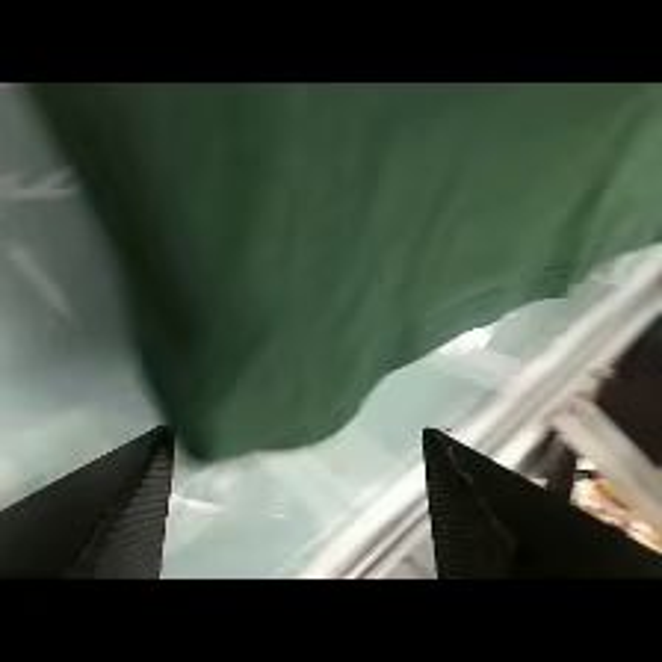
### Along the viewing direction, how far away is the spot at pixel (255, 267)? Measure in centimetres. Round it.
19 cm

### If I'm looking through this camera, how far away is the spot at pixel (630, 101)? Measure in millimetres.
312 mm

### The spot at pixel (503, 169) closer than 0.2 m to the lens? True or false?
false

